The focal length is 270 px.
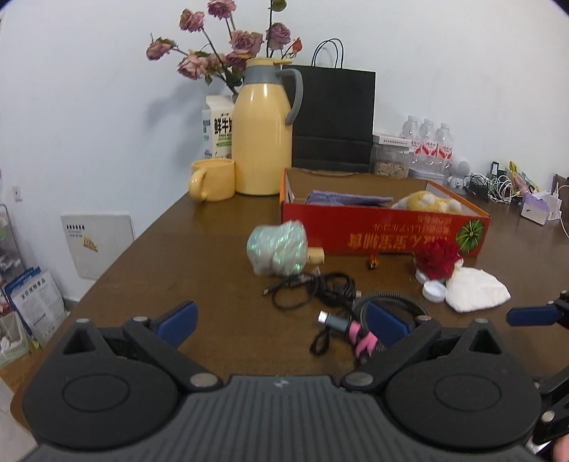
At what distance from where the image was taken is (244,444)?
0.04 meters

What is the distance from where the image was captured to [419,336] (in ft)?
0.26

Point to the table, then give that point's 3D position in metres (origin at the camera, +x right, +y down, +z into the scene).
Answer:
(171, 270), at (-0.137, 0.041, 0.306)

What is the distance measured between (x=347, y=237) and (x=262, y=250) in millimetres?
120

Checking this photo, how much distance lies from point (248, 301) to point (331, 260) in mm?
128

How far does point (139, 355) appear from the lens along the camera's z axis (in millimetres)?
76

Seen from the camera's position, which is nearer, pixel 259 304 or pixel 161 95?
pixel 259 304

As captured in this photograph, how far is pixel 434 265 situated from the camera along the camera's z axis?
27.3cm

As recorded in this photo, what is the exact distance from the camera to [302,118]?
2.138 feet

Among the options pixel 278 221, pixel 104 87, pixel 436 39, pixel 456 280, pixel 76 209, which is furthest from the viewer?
pixel 76 209

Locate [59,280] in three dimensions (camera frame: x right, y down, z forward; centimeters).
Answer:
(-121.0, 23.3, 104.7)

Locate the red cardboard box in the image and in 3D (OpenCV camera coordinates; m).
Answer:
(384,227), at (0.131, -0.012, 0.326)

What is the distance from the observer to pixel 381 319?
120 mm

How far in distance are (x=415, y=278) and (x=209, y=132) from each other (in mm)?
557

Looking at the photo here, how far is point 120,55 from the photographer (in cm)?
63.6

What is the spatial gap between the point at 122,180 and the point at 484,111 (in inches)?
53.46

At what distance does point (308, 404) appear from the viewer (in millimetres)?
51

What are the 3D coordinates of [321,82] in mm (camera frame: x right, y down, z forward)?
(102, -406, 609)

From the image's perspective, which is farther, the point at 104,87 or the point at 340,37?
the point at 104,87
